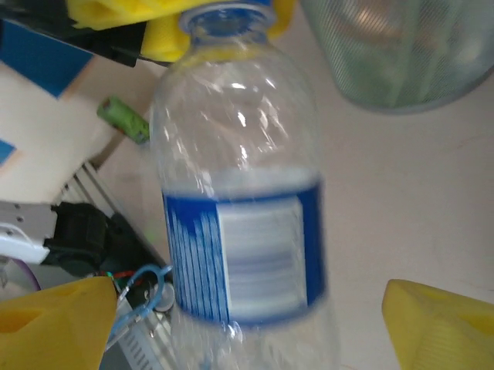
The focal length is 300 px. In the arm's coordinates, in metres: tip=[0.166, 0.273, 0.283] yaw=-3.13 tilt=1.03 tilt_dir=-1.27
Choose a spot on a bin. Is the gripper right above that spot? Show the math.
Bin: pixel (393, 54)
Where the gripper would land: (250, 293)
Gap right in the image: about 0.086 m
Gap up in the image: about 0.248 m
Image right, in the arm's axes = (cos(yaw), sin(yaw)) = (cos(-3.13), sin(-3.13)) = (-1.000, -0.012)
Image up, in the arm's axes = (-sin(yaw), cos(yaw)) = (0.012, -1.000)
Move = gap right * image right + gap up * image up = 0.086 * (-1.000, -0.012) + 0.248 * (0.012, -1.000) = (-0.083, -0.249) m
Goal = tip + move = (0.166, 0.273) + (-0.083, -0.249) = (0.083, 0.024) m
Distance to move = sqrt((-0.083)^2 + (-0.249)^2) = 0.262 m
Lined up (within 0.02 m)? 0.262 >= 0.02, so no
